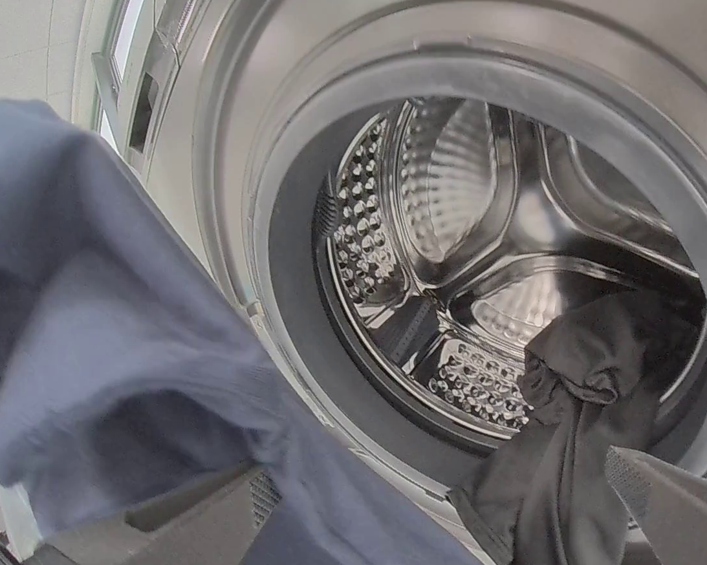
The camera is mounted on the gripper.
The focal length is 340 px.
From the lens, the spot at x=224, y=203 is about 26.4 cm away.
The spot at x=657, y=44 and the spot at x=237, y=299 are 35.0 cm apart.
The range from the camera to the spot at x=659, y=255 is 27.7 cm.
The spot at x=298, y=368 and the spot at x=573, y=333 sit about 25.4 cm from each other.
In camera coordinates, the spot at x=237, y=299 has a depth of 33.3 cm.
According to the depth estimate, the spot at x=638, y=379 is 19.9 cm from the camera.
